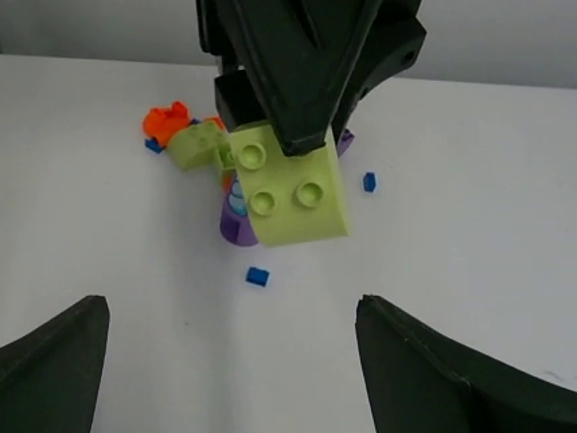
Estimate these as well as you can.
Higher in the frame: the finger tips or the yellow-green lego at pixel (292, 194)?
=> the yellow-green lego at pixel (292, 194)
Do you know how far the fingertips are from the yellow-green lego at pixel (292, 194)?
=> 4.7 cm
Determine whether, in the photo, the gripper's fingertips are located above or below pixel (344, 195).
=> below
